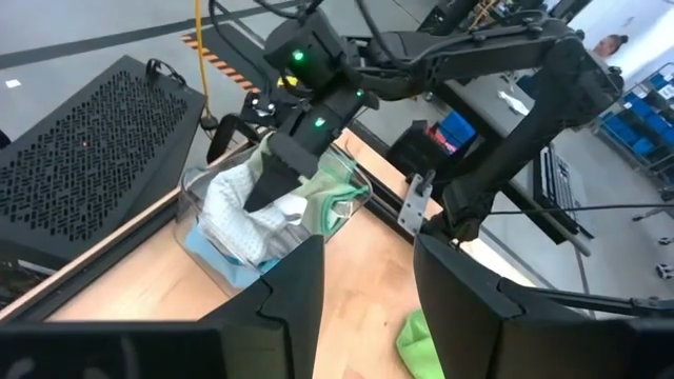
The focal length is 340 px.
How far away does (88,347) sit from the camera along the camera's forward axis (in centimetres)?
3.5

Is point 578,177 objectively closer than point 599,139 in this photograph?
Yes

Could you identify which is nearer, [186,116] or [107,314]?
[107,314]

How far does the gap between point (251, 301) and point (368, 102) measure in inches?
15.11

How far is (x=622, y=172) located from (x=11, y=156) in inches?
259.94

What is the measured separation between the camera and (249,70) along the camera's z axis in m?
2.136

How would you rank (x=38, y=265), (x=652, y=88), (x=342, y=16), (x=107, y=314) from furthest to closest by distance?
(x=652, y=88) → (x=342, y=16) → (x=38, y=265) → (x=107, y=314)

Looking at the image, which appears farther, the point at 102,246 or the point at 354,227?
the point at 354,227

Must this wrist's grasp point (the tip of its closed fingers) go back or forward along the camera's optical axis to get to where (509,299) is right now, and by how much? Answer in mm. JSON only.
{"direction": "back", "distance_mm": 45}

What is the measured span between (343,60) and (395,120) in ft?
8.159

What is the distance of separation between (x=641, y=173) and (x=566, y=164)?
542.5 cm

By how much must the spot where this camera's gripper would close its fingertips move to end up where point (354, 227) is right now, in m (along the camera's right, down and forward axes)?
(0.016, 0.044, 0.503)

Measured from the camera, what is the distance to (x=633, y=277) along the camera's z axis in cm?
342.6

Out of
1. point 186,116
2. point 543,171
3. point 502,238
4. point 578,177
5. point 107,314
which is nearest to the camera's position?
point 107,314

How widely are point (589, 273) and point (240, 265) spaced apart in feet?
11.552

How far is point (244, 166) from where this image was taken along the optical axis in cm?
43.9

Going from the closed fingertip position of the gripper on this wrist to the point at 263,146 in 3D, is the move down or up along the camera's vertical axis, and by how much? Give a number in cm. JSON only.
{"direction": "up", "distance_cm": 6.9}

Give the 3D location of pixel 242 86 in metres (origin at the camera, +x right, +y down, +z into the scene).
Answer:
(-0.575, -0.628, 2.017)

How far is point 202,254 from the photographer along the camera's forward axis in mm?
412

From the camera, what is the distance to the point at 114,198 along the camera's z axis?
26.95 inches

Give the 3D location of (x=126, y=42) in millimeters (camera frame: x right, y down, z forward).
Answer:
(-1098, -775, 1741)

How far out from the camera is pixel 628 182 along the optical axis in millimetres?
4982

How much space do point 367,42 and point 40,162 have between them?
670 mm

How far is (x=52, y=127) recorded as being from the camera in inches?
27.71

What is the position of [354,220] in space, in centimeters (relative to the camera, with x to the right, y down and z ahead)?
(2.7, 5.1, 62.4)

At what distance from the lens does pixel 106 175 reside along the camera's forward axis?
2.310 ft

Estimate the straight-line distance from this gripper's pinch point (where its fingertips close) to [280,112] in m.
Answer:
0.311
